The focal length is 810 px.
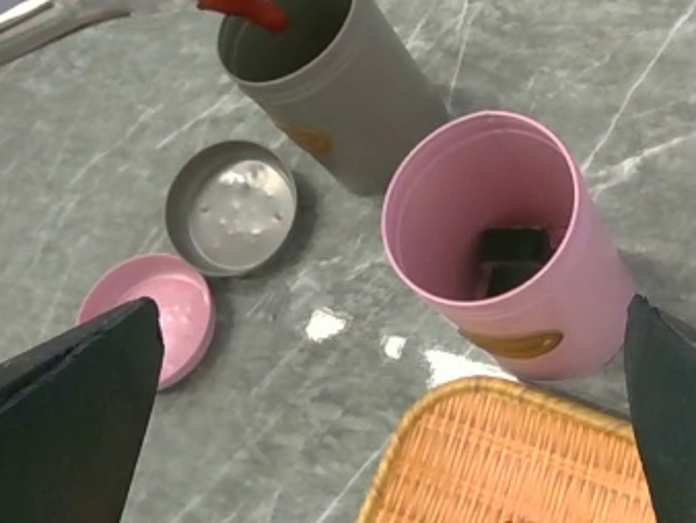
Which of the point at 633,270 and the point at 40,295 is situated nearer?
the point at 633,270

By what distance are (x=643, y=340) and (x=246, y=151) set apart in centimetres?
55.1

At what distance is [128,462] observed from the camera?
5.48 inches

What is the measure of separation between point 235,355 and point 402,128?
0.701 feet

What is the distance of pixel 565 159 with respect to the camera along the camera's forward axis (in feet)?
1.283

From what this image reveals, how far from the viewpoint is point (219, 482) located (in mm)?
593

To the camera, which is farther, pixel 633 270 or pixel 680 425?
pixel 633 270

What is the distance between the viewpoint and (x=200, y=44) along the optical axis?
78.7 centimetres

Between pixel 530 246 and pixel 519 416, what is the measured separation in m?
0.104

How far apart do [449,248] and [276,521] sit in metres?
0.225

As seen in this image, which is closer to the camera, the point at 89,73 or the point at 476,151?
the point at 476,151

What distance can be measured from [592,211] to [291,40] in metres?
0.278

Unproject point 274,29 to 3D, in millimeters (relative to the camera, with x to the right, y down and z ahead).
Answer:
(-46, -148, 514)

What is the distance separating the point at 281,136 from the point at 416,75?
6.53 inches

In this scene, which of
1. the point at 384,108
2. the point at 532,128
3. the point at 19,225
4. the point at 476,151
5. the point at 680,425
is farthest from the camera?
the point at 19,225

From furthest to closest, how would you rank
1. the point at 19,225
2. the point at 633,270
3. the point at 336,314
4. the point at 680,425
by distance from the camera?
the point at 19,225 → the point at 336,314 → the point at 633,270 → the point at 680,425

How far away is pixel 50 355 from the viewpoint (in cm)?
11.6

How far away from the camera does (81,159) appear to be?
80.3 centimetres

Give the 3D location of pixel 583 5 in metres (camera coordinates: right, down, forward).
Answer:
(0.182, -0.198, 0.600)

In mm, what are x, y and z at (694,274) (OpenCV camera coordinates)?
(216, 8, 488)

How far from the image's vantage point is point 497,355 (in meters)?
0.462

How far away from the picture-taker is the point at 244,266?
65.4 cm

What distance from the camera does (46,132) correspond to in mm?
844
